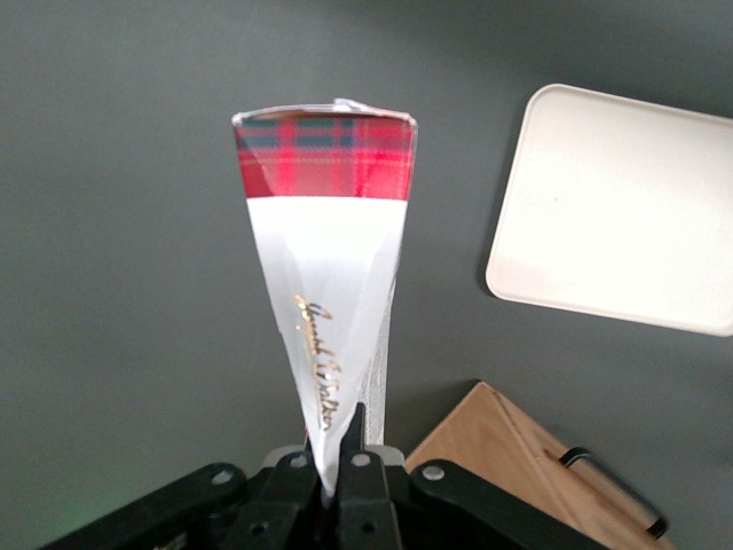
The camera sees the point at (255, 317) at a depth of 57.9 cm.
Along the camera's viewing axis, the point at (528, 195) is 55.0 cm out.
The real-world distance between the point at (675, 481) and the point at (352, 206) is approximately 79.2 cm.
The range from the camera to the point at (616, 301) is 59.1 cm.
